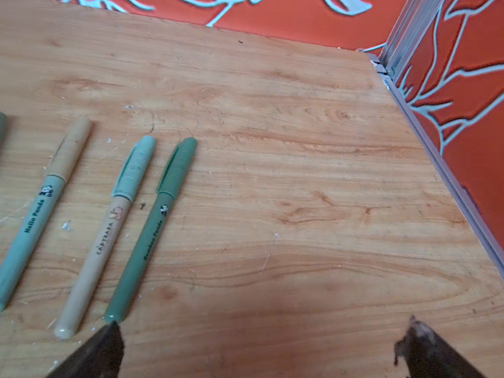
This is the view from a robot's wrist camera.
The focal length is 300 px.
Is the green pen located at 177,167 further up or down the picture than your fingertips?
up

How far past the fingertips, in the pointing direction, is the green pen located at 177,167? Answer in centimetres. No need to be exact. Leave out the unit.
14

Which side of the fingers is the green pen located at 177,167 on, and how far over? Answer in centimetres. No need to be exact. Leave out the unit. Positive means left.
7

